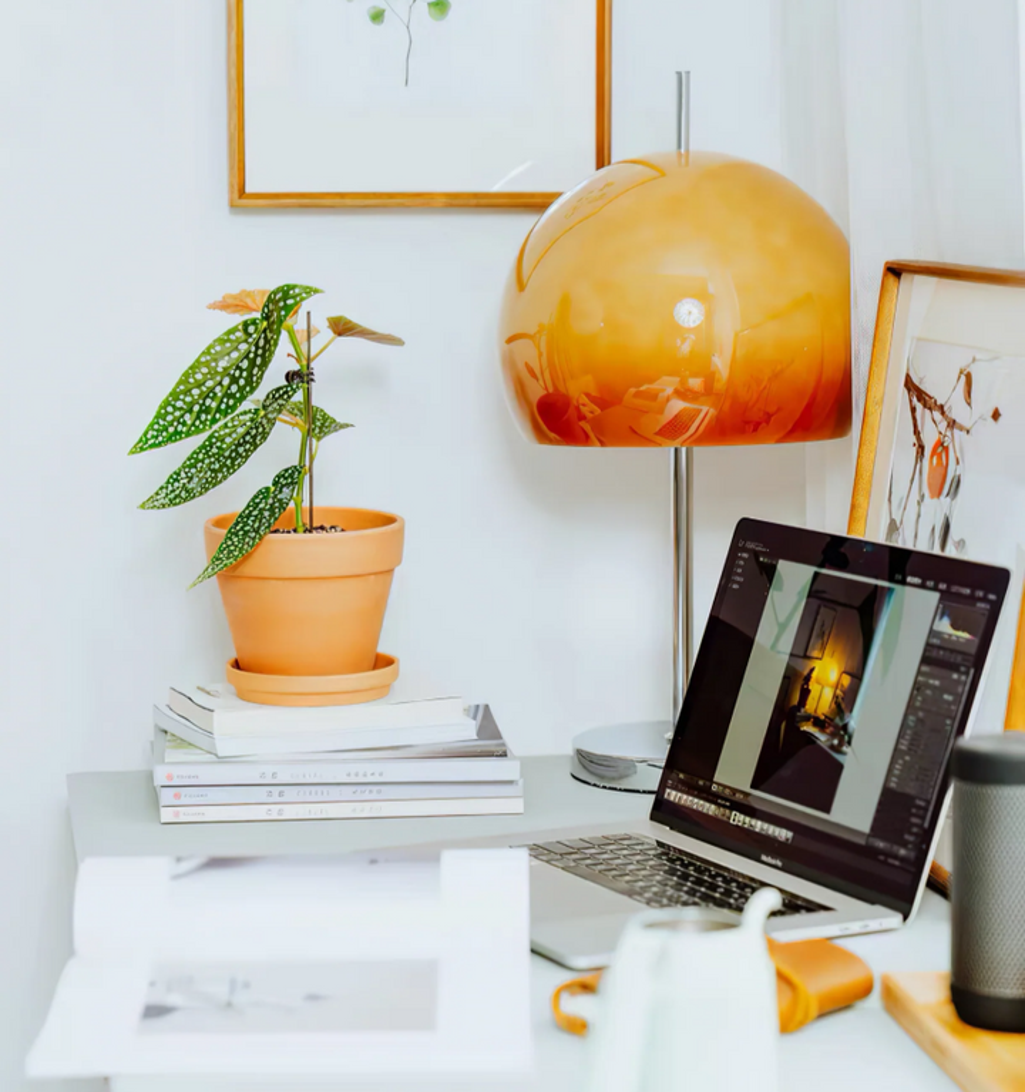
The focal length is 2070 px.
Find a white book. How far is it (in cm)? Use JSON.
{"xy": [295, 968], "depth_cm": 106.6}
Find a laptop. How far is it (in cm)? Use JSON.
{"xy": [793, 746], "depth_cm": 138.9}
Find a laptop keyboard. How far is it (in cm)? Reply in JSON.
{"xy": [658, 874], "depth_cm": 136.6}
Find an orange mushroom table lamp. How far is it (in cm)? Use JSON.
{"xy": [678, 348], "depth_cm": 146.3}
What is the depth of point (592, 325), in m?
1.481
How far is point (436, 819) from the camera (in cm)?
152.8
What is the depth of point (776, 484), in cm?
185.4
